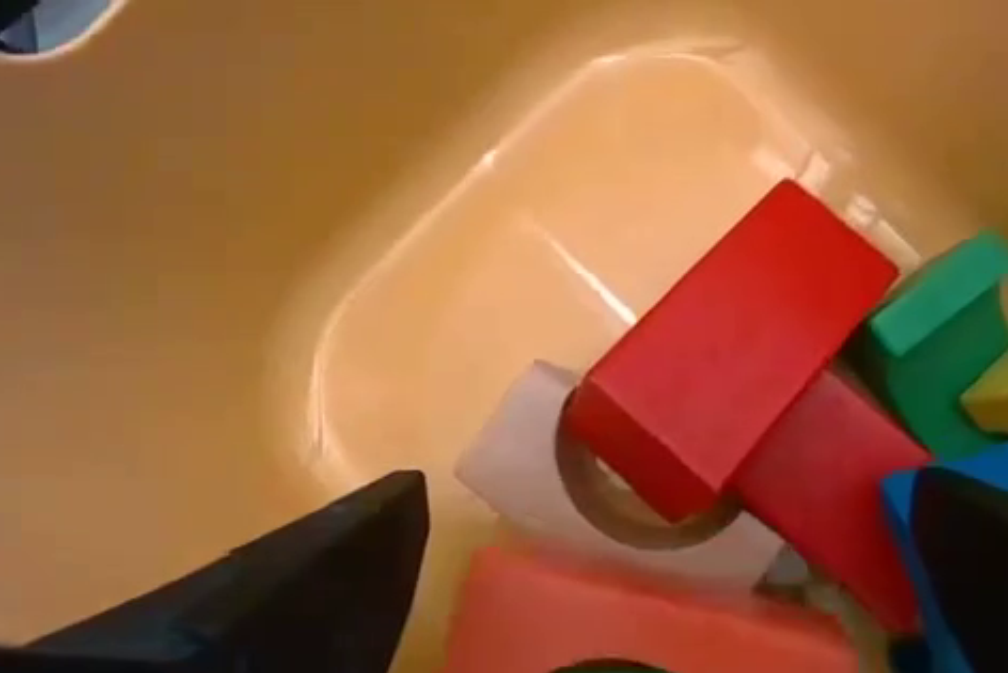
Along the camera's viewing axis, the red block @ <684, 394> is 4.5 inches out.
From the image, the width of the red block @ <684, 394> is estimated at 1.1 inches.
The real-world length of the red block @ <684, 394> comes to approximately 2.4 inches.
Measured point to point, the red arch @ <552, 612> and the red block @ <684, 394> are 1.6 inches apart.
